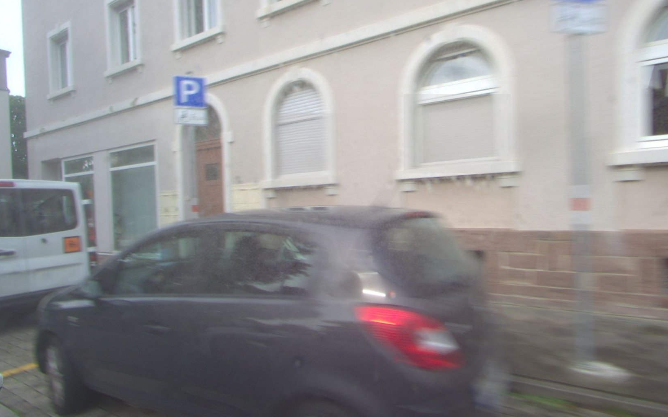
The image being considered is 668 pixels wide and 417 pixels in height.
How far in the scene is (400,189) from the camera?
5.95 m

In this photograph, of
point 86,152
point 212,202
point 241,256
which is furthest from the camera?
point 86,152

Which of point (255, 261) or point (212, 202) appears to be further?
point (212, 202)

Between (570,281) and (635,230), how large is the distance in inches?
34.7

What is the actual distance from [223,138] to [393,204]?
13.1 ft

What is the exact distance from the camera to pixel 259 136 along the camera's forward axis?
25.0 ft

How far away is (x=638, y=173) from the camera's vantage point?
425cm

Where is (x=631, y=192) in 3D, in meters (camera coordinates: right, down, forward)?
(3.35, -0.18, 4.31)

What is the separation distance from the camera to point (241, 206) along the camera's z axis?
7.95 metres

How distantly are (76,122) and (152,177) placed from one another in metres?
3.27

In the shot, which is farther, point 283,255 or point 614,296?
point 614,296

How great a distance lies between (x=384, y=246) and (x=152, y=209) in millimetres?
9837

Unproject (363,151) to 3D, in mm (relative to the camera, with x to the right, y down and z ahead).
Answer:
(466, -856, 6289)

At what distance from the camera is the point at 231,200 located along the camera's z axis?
26.6ft

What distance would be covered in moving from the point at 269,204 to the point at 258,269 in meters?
5.04

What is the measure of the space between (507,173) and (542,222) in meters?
0.73

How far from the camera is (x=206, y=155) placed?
29.0 ft

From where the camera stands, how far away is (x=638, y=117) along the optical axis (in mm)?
4232

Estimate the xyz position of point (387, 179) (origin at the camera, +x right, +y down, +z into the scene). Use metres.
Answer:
(0.82, -0.42, 6.09)

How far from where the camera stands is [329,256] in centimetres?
195

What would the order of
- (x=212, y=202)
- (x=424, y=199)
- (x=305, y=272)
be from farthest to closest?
(x=212, y=202) > (x=424, y=199) > (x=305, y=272)

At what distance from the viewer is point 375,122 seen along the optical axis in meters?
6.16

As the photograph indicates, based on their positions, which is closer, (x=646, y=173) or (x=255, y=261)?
(x=255, y=261)
